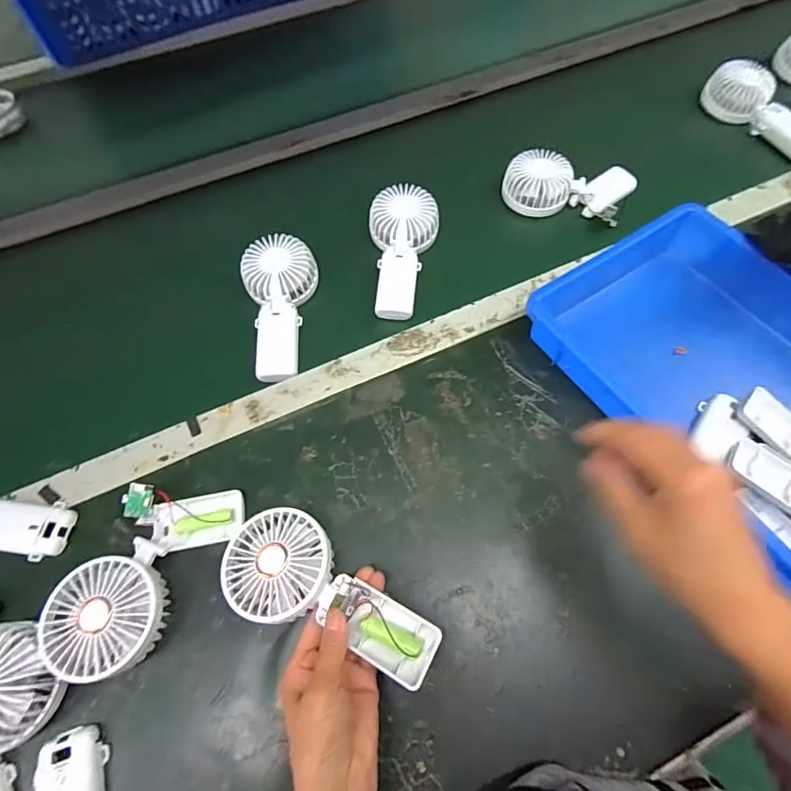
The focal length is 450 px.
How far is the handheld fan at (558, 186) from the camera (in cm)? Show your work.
Edges: (507, 165), (631, 193)
Physical span ≈ 16.7 cm
Span in pixels = √((631 - 507)² + (193 - 165)²) = 127 px
Distance from the camera = focal length × physical span / span in pixels = 450 × 16.7 / 127 = 59.2 cm
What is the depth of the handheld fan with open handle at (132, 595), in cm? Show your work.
Edges: (45, 666), (244, 503)
Physical span ≈ 21.7 cm
Span in pixels = √((244 - 45)² + (666 - 503)²) = 257 px
Distance from the camera = focal length × physical span / span in pixels = 450 × 21.7 / 257 = 38.0 cm
